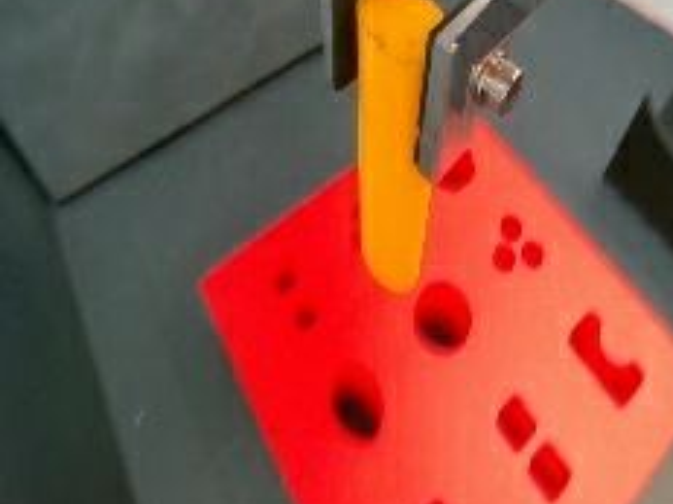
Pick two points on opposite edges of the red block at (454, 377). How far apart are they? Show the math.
True size ~ 22.9 cm
Endpoints: (292, 496), (608, 266)
Apparent size = sqrt((608 - 292)**2 + (496 - 266)**2) = 391 px
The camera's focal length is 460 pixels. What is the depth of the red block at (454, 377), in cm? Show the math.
Distance from the camera = focal length * true size / apparent size = 460 * 22.9 / 391 = 26.9 cm
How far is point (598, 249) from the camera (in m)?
0.38
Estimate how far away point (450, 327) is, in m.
0.32
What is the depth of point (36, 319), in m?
0.29
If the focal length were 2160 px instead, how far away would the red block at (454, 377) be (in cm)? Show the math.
Distance from the camera = focal length * true size / apparent size = 2160 * 22.9 / 391 = 126.5 cm
